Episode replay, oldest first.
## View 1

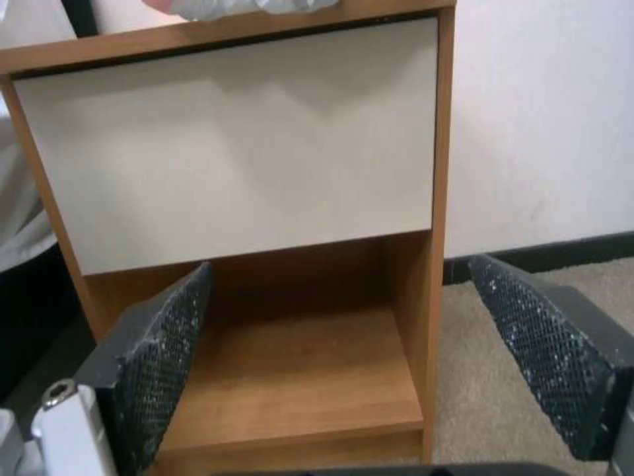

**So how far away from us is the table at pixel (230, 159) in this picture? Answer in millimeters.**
Around 311 mm.

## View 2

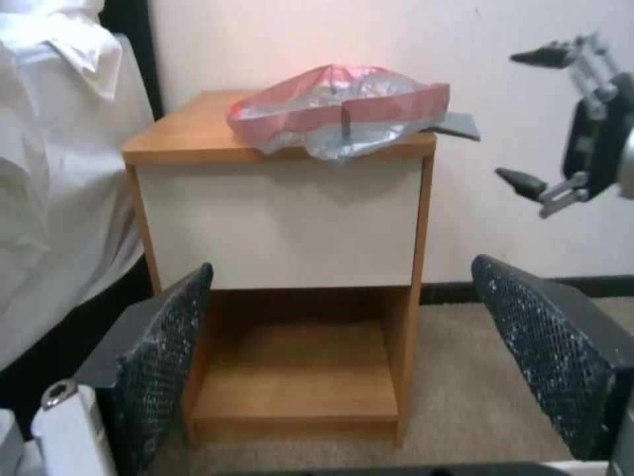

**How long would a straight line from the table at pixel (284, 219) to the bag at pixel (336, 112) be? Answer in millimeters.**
Roughly 150 mm in a straight line.

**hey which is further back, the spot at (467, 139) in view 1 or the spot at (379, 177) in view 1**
Probably the spot at (467, 139) in view 1.

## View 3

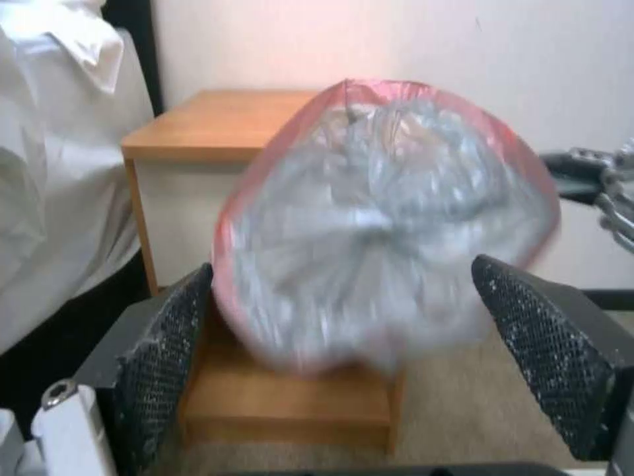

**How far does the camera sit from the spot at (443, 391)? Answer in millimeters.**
709 mm from the camera.

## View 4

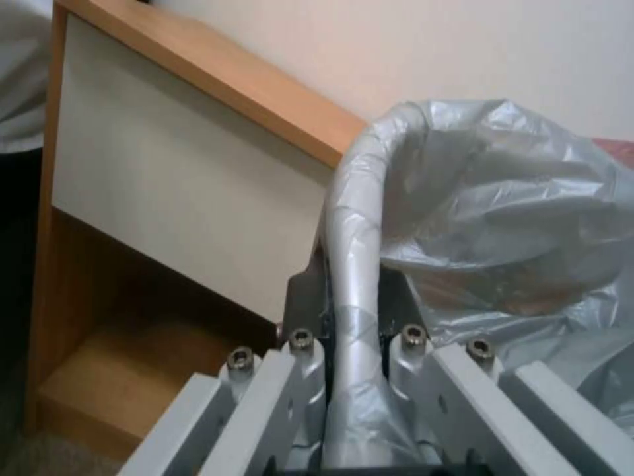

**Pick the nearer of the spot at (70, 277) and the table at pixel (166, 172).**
The table at pixel (166, 172) is nearer.

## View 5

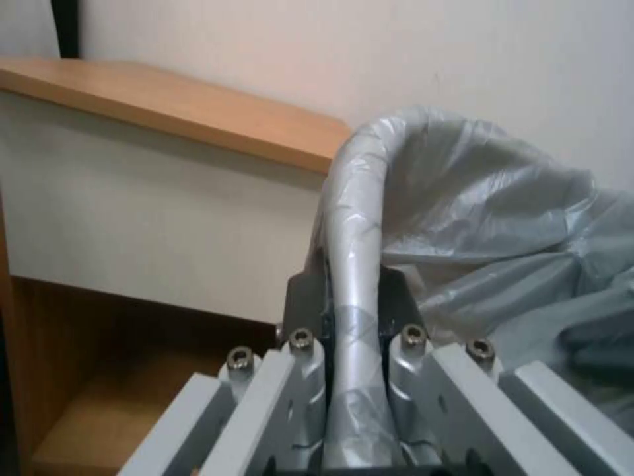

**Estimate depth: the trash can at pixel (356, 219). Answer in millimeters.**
120 mm from the camera.

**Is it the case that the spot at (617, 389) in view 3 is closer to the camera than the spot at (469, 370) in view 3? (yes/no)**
yes

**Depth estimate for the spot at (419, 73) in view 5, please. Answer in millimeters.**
Around 646 mm.

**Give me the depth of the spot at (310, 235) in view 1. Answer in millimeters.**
Its depth is about 339 mm.

